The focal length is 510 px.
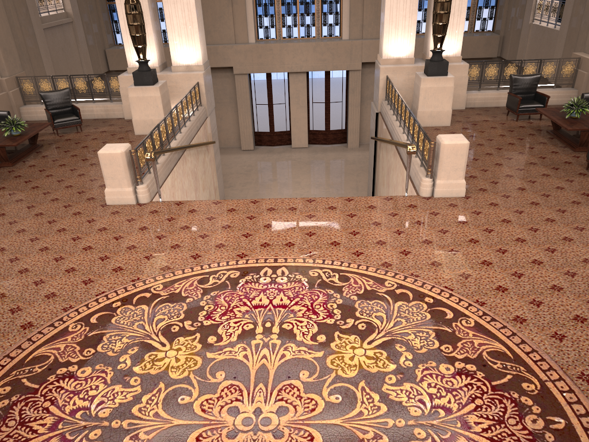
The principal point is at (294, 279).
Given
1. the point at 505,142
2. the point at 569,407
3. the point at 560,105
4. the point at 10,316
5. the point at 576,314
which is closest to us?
the point at 569,407

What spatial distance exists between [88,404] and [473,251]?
4.47m

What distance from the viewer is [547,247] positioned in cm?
605

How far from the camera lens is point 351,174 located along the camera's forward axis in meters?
16.7

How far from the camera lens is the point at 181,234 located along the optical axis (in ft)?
21.9

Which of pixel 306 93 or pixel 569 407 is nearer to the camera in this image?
pixel 569 407

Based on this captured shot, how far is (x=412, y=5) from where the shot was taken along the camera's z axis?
10.8m

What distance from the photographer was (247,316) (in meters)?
5.10

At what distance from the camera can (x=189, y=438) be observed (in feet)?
12.5

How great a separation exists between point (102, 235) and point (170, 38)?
654 centimetres

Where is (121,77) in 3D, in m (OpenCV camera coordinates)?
(-3.91, -4.56, 11.46)

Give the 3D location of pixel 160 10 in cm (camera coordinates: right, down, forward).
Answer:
(-463, -929, 1753)

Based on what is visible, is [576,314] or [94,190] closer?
[576,314]

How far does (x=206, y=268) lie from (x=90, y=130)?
7.10 meters

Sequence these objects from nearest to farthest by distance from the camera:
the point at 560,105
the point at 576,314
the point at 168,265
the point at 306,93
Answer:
1. the point at 576,314
2. the point at 168,265
3. the point at 560,105
4. the point at 306,93

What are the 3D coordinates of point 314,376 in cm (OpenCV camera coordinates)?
(17, 83, 432)

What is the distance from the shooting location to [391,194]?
10002 millimetres

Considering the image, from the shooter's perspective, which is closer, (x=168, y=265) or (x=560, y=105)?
(x=168, y=265)

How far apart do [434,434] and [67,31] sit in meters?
16.3

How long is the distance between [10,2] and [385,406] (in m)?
13.4

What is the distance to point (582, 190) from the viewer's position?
293 inches

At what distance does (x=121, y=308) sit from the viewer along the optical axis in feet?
17.4

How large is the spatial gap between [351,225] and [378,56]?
684 cm
